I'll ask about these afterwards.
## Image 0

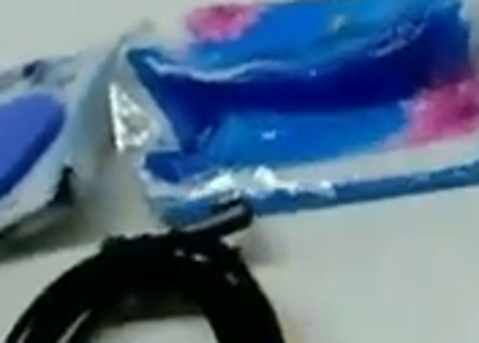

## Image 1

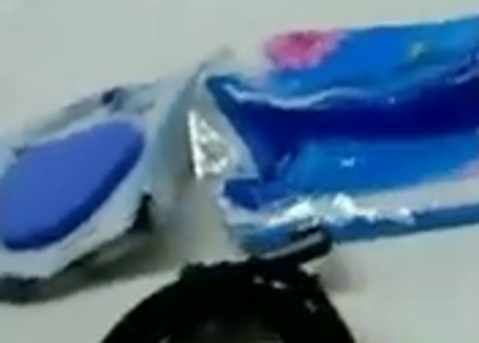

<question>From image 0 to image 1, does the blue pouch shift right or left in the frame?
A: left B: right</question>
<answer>B</answer>
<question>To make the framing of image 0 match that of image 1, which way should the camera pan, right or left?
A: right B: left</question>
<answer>B</answer>
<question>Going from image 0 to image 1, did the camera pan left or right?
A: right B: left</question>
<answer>B</answer>
